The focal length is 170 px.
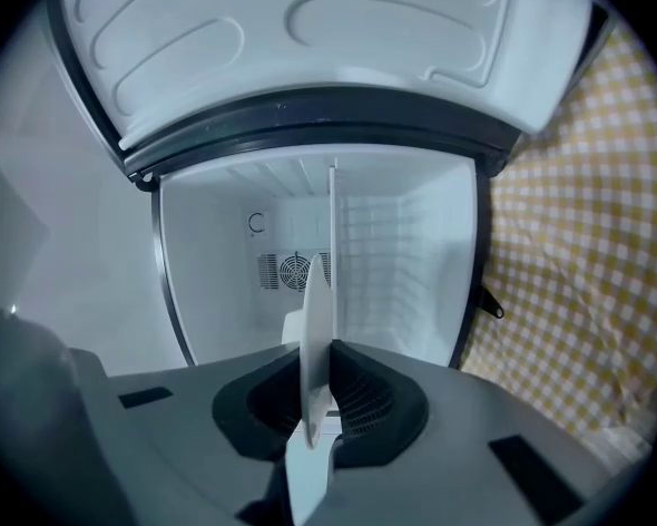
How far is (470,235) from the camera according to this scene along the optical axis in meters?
0.173

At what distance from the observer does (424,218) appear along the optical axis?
27.3 cm

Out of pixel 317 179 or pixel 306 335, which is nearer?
pixel 306 335

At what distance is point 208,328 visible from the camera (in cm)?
25.6

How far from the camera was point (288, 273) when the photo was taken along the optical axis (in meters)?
0.390

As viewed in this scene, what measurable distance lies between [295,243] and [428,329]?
0.322 metres

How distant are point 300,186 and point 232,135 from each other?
167mm

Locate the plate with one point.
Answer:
(314,332)

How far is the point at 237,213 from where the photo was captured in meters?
0.341

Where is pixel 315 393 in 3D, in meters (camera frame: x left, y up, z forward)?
(0.007, -0.083, 0.092)

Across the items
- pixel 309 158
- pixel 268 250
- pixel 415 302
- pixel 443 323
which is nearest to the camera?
pixel 309 158

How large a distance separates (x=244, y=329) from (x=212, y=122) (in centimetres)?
40.4

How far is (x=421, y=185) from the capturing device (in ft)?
0.823

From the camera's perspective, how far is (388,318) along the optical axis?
413mm

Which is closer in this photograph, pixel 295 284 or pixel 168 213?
pixel 168 213

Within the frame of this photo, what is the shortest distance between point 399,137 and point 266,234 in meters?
0.327

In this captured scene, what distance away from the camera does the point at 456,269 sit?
0.204 m

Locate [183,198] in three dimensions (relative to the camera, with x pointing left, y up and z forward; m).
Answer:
(0.218, 0.096, 0.195)
